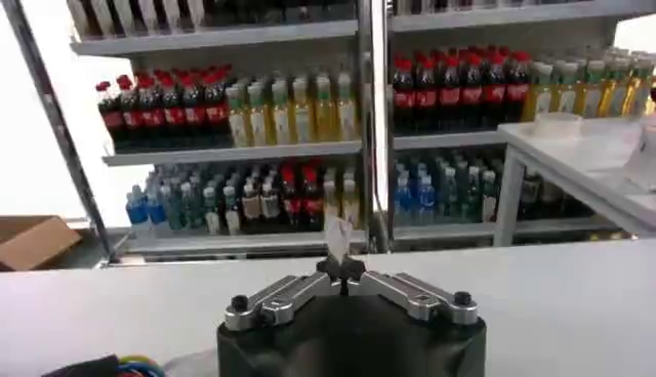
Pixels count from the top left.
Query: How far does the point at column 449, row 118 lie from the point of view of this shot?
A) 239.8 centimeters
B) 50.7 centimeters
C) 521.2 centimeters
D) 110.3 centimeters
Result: D) 110.3 centimeters
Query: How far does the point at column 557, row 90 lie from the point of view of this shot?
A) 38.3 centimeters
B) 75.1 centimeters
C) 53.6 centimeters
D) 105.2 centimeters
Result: D) 105.2 centimeters
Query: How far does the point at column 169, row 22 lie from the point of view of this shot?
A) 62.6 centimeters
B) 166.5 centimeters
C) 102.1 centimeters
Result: C) 102.1 centimeters
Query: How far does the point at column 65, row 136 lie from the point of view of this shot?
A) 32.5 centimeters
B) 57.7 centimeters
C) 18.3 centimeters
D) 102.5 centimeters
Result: D) 102.5 centimeters
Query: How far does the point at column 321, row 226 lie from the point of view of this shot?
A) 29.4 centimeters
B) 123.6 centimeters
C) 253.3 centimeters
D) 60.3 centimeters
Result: B) 123.6 centimeters
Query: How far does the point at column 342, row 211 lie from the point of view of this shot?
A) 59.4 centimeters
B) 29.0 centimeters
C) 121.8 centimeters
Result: C) 121.8 centimeters
